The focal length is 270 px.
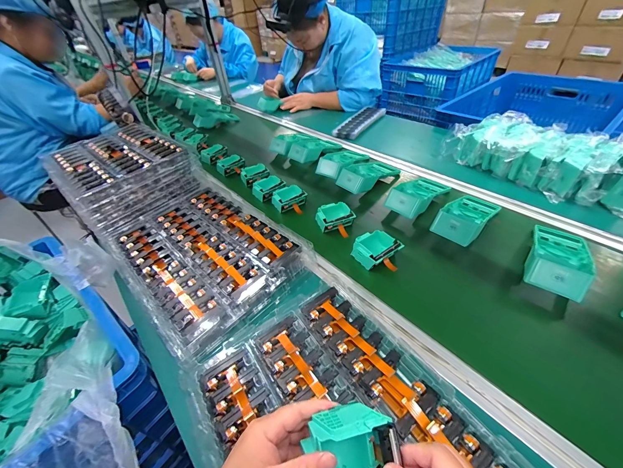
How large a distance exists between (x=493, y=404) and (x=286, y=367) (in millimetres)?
267

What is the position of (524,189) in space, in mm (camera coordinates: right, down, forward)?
(547, -114, 705)

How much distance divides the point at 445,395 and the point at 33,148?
62.53 inches

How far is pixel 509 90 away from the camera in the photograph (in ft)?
4.460

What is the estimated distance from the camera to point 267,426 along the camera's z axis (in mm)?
251

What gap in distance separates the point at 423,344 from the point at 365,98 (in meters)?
1.073

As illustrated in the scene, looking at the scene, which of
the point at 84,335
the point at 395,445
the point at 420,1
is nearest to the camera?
the point at 395,445

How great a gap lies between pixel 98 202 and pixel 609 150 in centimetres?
115.3

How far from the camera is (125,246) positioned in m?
0.564

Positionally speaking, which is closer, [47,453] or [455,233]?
[47,453]

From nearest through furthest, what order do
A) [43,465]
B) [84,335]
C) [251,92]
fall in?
1. [43,465]
2. [84,335]
3. [251,92]

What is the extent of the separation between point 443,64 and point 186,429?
7.360ft

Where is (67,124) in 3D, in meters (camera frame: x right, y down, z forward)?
(-0.979, -0.439, 1.102)

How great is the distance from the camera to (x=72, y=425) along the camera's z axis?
32.7 cm

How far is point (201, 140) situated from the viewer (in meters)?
1.012

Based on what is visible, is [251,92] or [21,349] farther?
[251,92]

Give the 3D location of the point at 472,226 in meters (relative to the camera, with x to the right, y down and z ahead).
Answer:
(0.313, -0.015, 0.532)

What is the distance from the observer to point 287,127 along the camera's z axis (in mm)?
1218

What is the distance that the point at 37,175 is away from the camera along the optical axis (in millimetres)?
1146

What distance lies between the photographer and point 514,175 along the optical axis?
711 mm

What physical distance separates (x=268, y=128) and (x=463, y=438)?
1.358 metres

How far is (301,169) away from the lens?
33.60 inches

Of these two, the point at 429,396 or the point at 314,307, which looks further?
the point at 314,307
